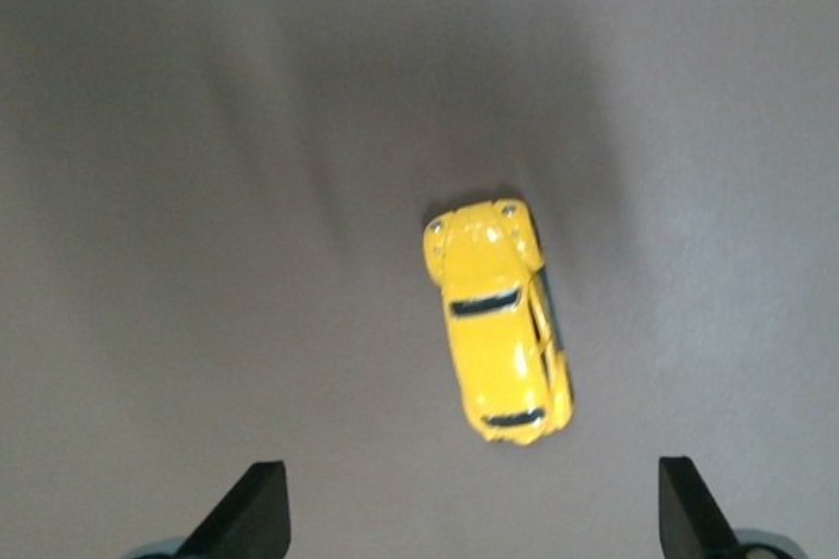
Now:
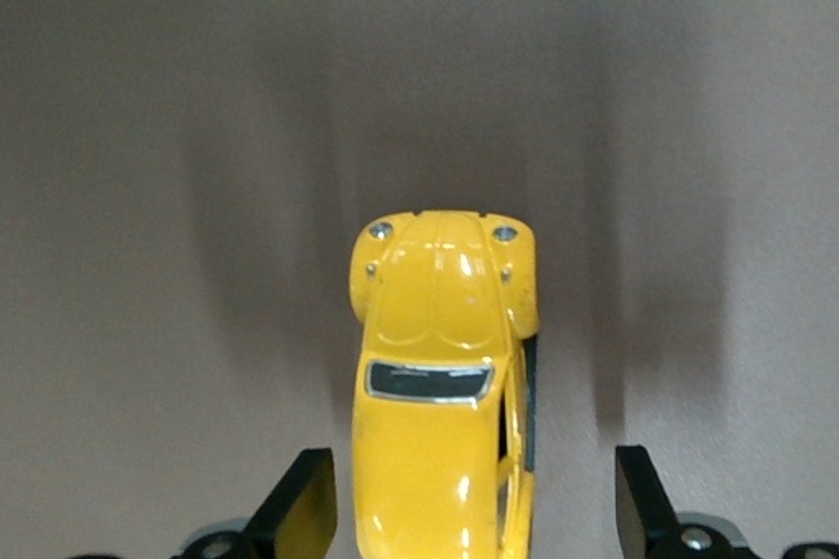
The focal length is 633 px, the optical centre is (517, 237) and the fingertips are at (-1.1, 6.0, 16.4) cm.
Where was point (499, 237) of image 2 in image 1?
[506, 212]
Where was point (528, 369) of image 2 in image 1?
[544, 287]
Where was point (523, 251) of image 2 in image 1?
[522, 218]
